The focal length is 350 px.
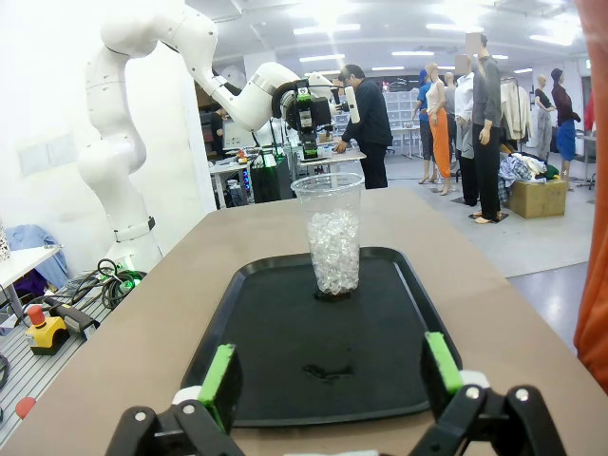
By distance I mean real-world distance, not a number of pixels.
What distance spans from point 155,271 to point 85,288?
36.5 cm

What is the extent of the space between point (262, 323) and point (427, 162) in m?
4.569

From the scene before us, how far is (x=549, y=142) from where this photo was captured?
12.707 ft

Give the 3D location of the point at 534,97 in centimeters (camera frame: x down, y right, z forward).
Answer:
(-201.8, 337.4, 381.6)

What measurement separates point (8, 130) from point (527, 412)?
285.6cm

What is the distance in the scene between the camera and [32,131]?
5.842 ft

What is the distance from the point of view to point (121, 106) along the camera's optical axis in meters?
0.735

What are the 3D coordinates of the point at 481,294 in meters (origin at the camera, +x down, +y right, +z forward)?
(0.064, 0.212, 0.359)

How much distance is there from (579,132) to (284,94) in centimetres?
517.0

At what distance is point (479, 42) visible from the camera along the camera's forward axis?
7.852ft

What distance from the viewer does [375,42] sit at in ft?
15.385

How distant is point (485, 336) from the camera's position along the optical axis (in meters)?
0.295

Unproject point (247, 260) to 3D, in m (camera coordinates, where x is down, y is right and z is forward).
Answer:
(0.037, -0.086, 0.594)

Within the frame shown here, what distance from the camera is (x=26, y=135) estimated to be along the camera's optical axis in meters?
1.787

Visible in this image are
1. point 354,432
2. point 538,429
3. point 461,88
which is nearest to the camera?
point 538,429

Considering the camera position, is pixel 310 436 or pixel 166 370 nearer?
pixel 310 436

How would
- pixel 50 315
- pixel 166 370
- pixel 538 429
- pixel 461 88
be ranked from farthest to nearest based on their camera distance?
pixel 461 88, pixel 50 315, pixel 166 370, pixel 538 429

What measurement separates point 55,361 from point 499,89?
327.3 cm

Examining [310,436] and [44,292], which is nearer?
[310,436]

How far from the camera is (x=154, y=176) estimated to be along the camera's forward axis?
1.846 metres

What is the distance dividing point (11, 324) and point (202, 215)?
120.8cm

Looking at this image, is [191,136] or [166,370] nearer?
[166,370]

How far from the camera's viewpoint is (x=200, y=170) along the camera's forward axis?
6.309 feet
